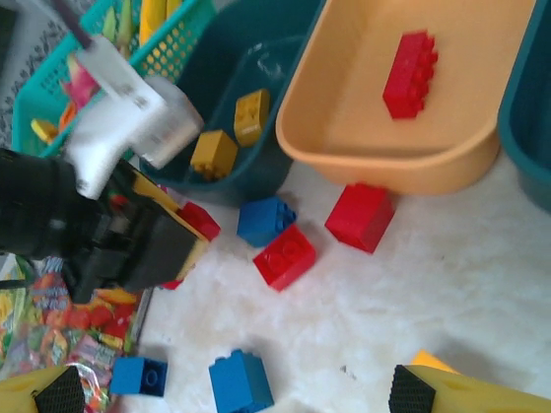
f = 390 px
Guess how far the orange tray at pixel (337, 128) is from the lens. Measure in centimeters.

36.2 cm.

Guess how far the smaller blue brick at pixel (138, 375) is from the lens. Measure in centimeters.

34.0 cm.

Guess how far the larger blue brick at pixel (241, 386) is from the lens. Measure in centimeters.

28.1 cm.

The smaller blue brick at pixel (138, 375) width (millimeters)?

31 mm.

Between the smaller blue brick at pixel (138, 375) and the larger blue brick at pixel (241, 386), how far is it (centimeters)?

10.8 cm.

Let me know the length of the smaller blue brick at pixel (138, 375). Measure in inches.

1.9 in.

